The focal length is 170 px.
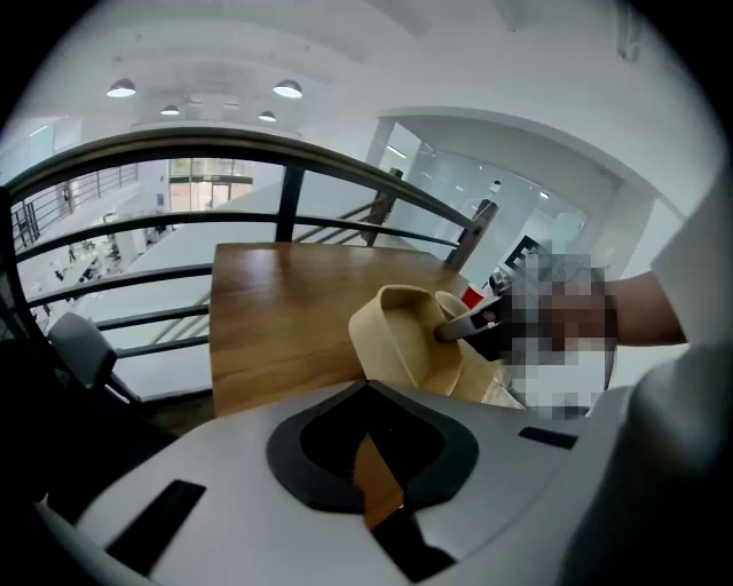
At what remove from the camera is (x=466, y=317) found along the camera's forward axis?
20.1cm

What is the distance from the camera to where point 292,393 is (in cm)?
18.9

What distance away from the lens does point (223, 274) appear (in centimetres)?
29.5

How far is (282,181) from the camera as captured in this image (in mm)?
436

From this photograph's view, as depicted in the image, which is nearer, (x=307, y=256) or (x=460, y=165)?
(x=307, y=256)

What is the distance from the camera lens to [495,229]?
2.600 m

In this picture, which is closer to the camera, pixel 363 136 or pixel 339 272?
pixel 339 272

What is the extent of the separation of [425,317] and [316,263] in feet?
1.040

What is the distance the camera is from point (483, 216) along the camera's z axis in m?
1.319

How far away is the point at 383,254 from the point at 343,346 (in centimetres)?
47.9

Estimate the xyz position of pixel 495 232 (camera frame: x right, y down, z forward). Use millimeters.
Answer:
(2373, -1147, 2614)

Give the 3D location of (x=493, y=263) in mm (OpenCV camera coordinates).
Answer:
(2384, -595, 2767)

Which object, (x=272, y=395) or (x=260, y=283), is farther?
(x=260, y=283)

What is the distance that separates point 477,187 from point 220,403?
4.006m

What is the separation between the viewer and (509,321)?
17.2 cm

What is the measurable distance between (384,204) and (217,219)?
2.312m

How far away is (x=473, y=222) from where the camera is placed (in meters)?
1.258

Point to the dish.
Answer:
(403, 343)
